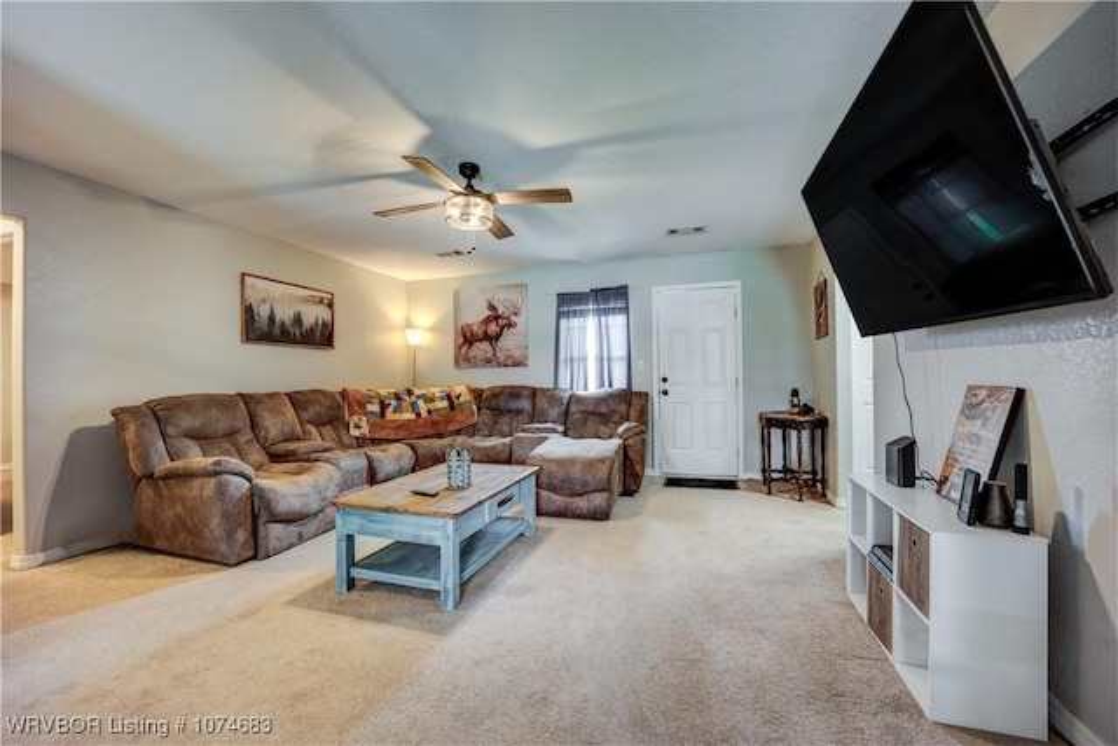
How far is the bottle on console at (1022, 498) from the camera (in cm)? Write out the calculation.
Endpoints: (1022, 462), (1022, 534)
Real size ≈ 21.5 cm
Apparent size = 534 - 462 = 72 px
Focal length ≈ 440 px
Depth = focal length · real size / apparent size = 440 · 21.5 / 72 = 131.4 cm
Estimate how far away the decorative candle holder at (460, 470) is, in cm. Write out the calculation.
Endpoints: (459, 446), (459, 490)
Real size ≈ 24.3 cm
Apparent size = 490 - 446 = 44 px
Depth = focal length · real size / apparent size = 440 · 24.3 / 44 = 243.0 cm
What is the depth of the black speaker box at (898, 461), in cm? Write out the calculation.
Endpoints: (901, 436), (901, 487)
Real size ≈ 21.9 cm
Apparent size = 487 - 436 = 51 px
Depth = focal length · real size / apparent size = 440 · 21.9 / 51 = 188.9 cm
